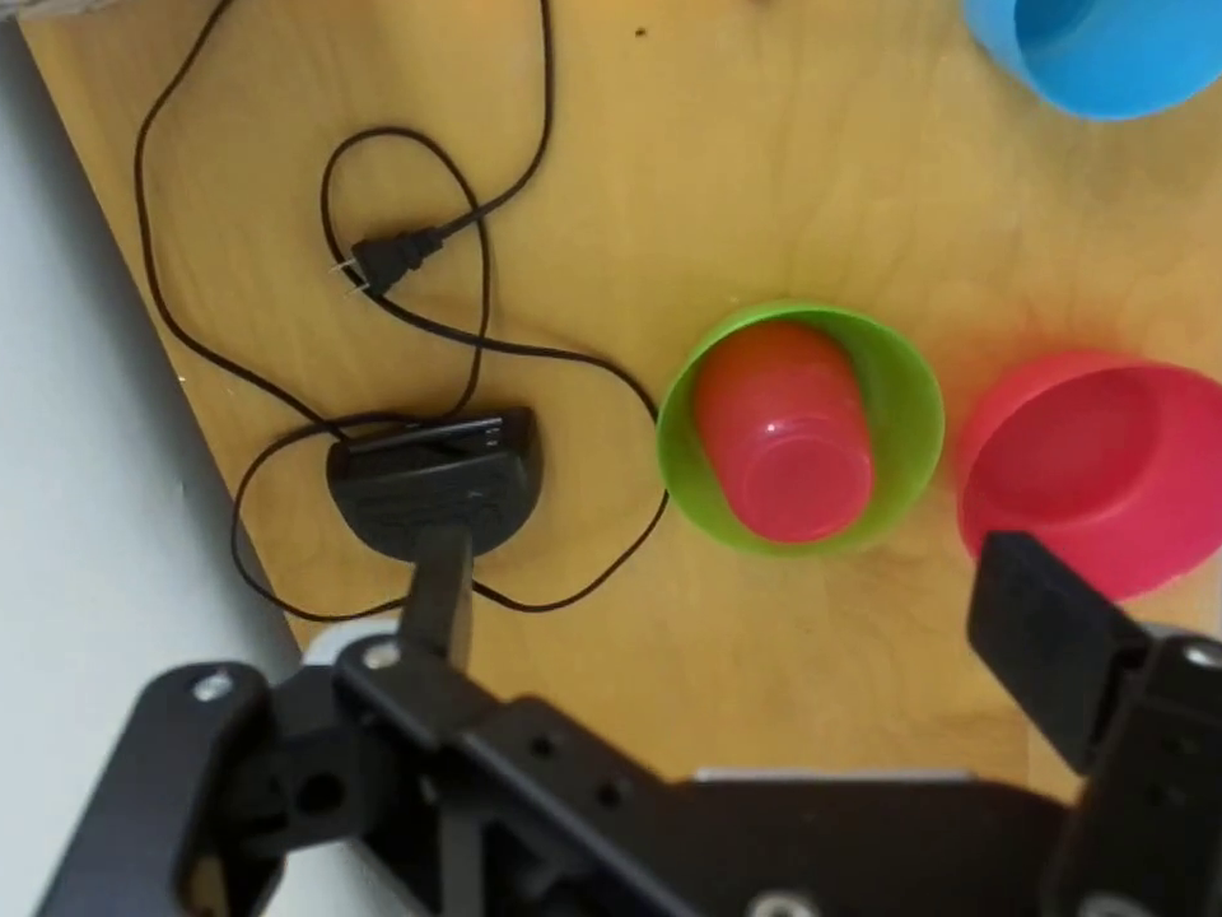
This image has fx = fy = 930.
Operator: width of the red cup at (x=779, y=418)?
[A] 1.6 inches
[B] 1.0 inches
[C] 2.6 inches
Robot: C
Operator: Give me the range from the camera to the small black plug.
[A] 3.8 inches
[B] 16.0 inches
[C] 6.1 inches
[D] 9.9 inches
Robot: B
